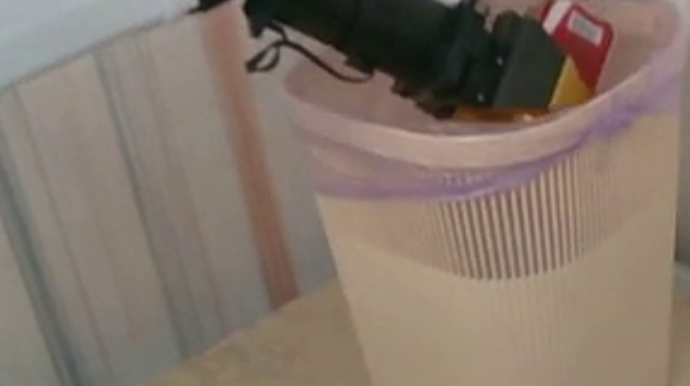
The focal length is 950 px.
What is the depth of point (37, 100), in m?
0.810
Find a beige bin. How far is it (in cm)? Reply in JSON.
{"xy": [500, 249], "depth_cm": 57.5}
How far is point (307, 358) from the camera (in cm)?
85.9
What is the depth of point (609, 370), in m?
0.661
